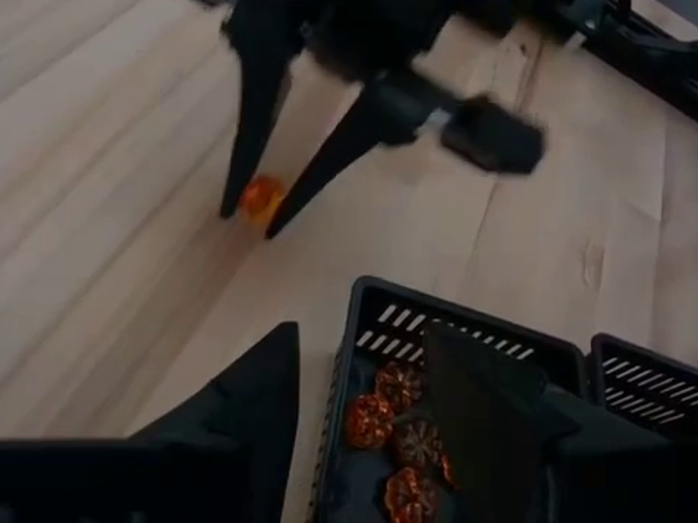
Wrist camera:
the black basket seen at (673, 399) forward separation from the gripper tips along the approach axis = 11.2cm
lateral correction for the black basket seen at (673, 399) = right
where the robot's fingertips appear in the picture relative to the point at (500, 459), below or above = above
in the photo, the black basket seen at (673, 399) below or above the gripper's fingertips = below
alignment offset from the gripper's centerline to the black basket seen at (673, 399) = right by 17.1cm / down by 9.6cm
